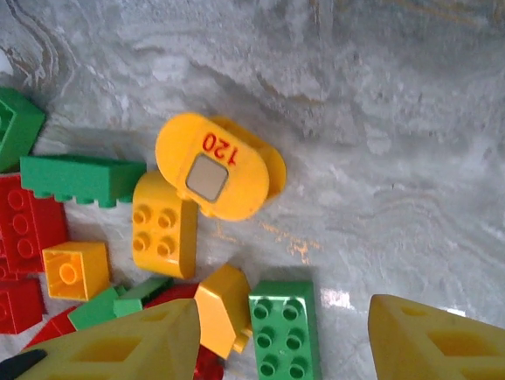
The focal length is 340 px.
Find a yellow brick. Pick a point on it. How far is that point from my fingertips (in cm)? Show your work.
Where the fingertips would meet: pixel (284, 313), depth ≈ 9.3 cm
Yellow brick: pixel (163, 219), depth ≈ 18.8 cm
Forward = object depth - fingertip depth = 18.8 - 9.3 = 9.5 cm
Right of the fingertips ≈ -6.5 cm
Down from the fingertips ≈ -1.6 cm
Straight-line distance = √(forward² + right² + down²) = √(9.5² + (-6.5)² + (-1.6)²) = 11.6 cm
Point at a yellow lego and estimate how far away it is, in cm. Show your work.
Position in the image: (218, 165)
Opposite edges: (161, 129), (267, 200)
Span in pixels = √((267 - 161)² + (200 - 129)²) = 128 px
Physical span ≈ 6.4 cm
Distance = focal length · physical span / span in pixels = 340 · 6.4 / 128 = 17.0 cm
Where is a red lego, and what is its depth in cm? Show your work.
Position in the image: (22, 306)
Opposite edges: (22, 280), (22, 330)
Span in pixels = 330 - 280 = 50 px
Physical span ≈ 3.4 cm
Distance = focal length · physical span / span in pixels = 340 · 3.4 / 50 = 23.1 cm
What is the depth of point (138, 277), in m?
0.223
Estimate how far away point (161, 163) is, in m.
0.171
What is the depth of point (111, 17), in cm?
20.4
